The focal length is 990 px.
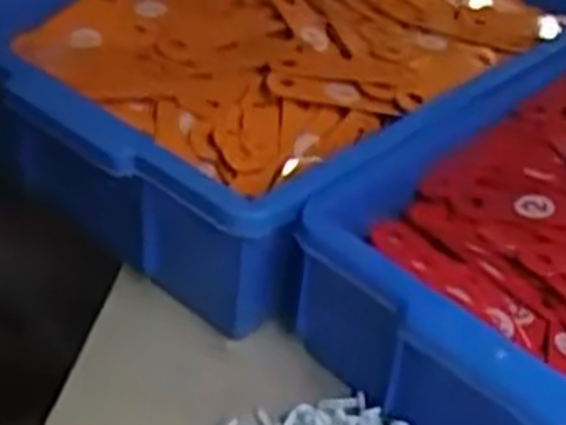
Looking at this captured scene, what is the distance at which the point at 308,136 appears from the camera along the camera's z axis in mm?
541

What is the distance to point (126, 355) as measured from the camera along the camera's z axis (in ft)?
1.671

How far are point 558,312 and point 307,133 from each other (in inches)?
6.73

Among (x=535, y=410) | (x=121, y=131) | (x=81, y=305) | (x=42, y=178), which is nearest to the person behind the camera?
(x=535, y=410)

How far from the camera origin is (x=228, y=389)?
1.616 ft

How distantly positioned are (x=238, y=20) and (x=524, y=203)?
0.700 ft

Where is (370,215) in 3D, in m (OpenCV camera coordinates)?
(0.043, 0.001, 0.489)

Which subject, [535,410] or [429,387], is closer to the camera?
[535,410]

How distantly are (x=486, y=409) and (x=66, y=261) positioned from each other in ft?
2.293

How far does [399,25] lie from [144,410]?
0.279 m

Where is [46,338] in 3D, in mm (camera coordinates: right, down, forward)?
(-261, 140, 1107)

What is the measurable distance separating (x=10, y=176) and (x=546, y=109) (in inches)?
24.35

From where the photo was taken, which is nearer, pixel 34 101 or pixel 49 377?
pixel 34 101

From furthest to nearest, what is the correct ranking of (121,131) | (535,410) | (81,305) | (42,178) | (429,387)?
(81,305)
(42,178)
(121,131)
(429,387)
(535,410)

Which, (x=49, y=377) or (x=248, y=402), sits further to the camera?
(x=49, y=377)

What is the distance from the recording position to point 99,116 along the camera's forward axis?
0.493m

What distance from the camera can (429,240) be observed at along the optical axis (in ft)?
1.608

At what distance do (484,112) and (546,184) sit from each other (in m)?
0.063

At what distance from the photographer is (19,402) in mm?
1164

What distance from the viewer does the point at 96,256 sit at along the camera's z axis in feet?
3.338

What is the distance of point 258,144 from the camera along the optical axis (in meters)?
0.546

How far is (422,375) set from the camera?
0.430 metres

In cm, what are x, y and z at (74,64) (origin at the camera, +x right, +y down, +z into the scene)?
(-11.9, -8.5, 58.2)
